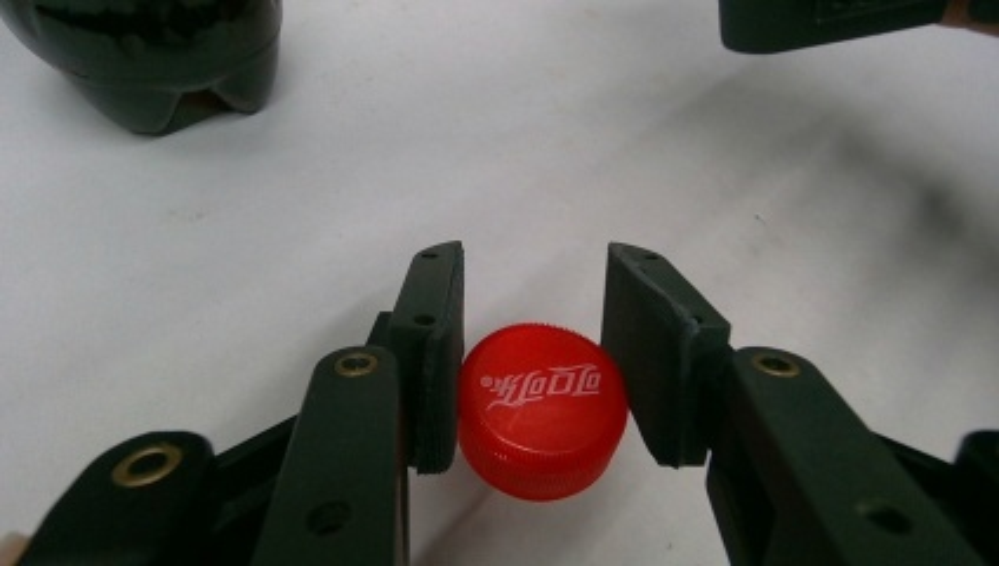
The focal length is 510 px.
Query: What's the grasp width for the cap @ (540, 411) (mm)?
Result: About 29 mm
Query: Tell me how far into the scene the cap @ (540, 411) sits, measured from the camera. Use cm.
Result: About 8.5 cm
